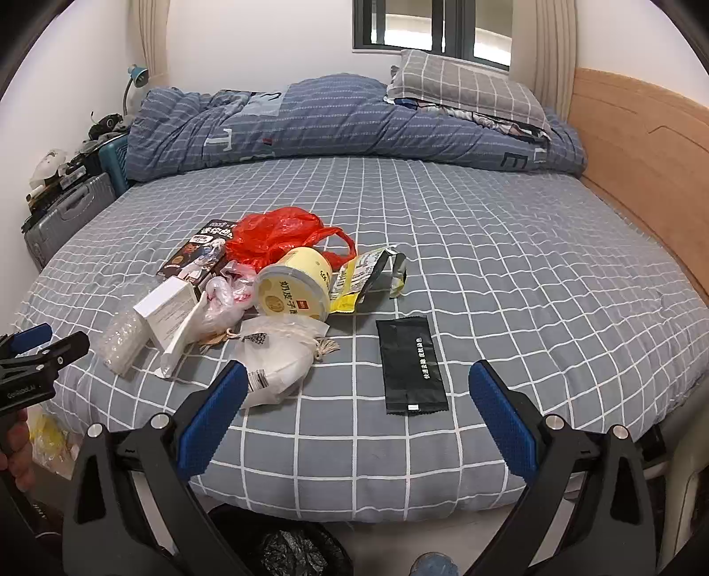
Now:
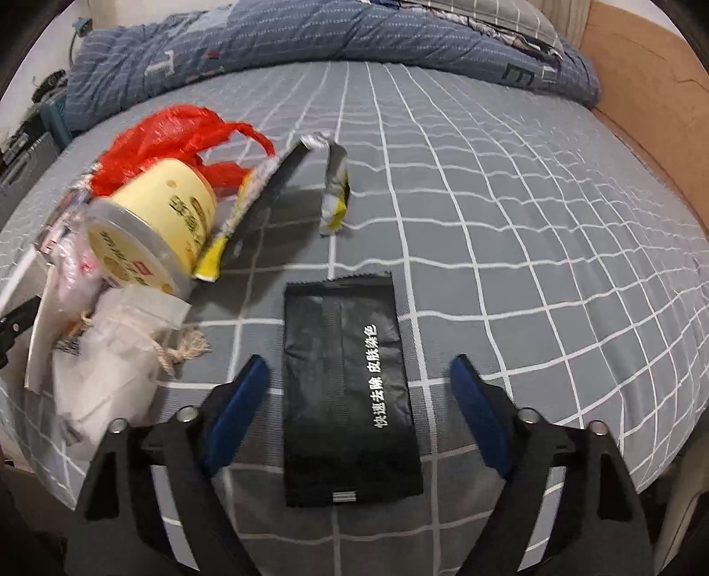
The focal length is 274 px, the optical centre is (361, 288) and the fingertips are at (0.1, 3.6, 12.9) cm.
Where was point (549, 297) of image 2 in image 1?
[512, 327]
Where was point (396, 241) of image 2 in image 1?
[427, 301]
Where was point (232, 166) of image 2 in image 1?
[331, 253]
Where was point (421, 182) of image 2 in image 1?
[439, 268]
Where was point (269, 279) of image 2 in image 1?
[364, 318]
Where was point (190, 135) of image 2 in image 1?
[310, 232]
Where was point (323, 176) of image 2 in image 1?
[391, 267]
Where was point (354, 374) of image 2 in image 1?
[413, 358]
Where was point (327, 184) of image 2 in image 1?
[394, 271]
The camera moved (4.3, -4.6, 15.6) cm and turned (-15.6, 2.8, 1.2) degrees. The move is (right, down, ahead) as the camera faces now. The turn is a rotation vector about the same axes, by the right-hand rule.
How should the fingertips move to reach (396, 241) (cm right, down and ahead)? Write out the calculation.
In image 1: (427, 301)
Lens distortion: too large to triangulate
Depth ≈ 17.4 cm
Right of the camera = (x - centre x) · depth / focal length = (396 - 361) · 17.4 / 274 = 2.2 cm
Down from the camera = (y - centre y) · depth / focal length = (241 - 288) · 17.4 / 274 = -3.0 cm
Offset = (right, down, depth) - fingertips = (2.2, -3.0, 17.4) - (0.1, 3.6, 12.9) = (2.1, -6.6, 4.5) cm
Is that point where the fingertips would close? no
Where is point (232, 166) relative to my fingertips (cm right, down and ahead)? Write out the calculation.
In image 1: (331, 253)
Lens distortion: too large to triangulate
Depth ≈ 17.8 cm
Right of the camera ≈ -9.9 cm
Down from the camera ≈ -9.4 cm
Offset = (right, down, depth) - fingertips = (-9.9, -9.4, 17.8) - (0.1, 3.6, 12.9) = (-10.0, -13.0, 4.9) cm
Is that point where the fingertips would close? no
